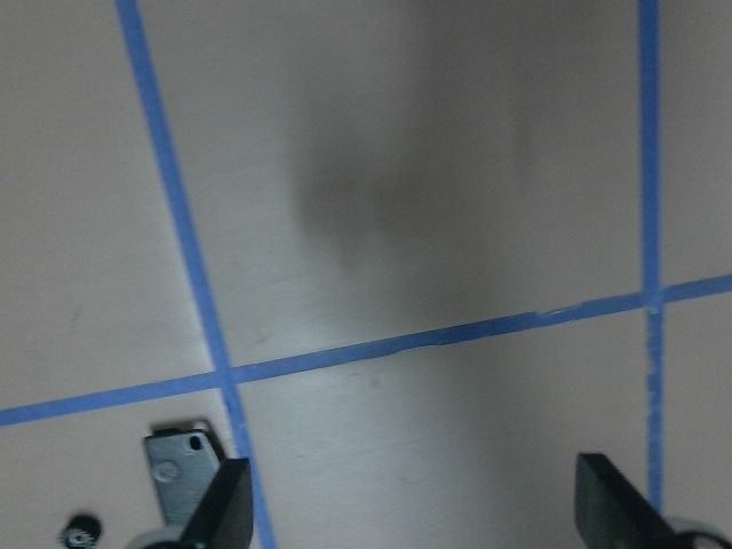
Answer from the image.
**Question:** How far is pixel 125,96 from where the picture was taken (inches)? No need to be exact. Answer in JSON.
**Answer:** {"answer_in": 10}

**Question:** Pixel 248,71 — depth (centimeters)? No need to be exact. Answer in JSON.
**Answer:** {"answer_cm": 26}

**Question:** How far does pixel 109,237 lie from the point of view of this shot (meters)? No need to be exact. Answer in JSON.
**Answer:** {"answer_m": 0.27}

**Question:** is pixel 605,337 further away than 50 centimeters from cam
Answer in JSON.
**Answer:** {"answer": false}

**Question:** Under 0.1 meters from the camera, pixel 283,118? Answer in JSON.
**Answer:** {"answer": false}

